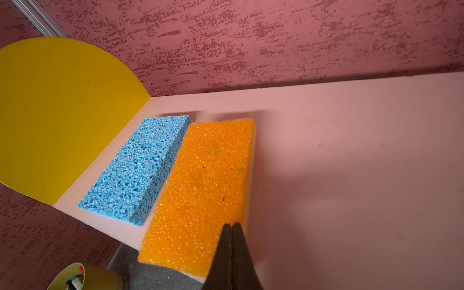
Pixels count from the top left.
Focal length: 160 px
Prompt: If paper is unrolled rightward across the image from beyond both, which of the blue sponge seen at (121, 195) or the orange sponge seen at (205, 193) vanishes under it first?
Options: the orange sponge | the blue sponge
Response: the blue sponge

Prompt: In the horizontal range covered by the orange sponge seen at (205, 193) and the blue sponge seen at (121, 195), is the orange sponge seen at (205, 193) at the right or left end?
Options: right | left
Response: right

